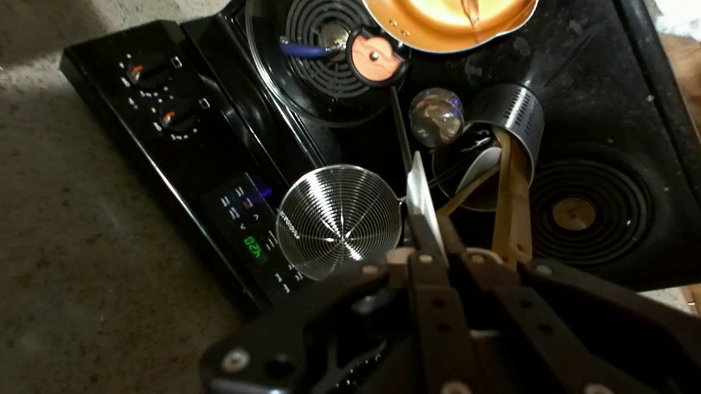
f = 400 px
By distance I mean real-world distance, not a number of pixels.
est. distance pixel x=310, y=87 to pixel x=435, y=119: 36.5 cm
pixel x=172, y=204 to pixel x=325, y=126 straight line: 31.0 cm
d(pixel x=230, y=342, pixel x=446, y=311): 5.0 cm
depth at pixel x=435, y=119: 42.8 cm
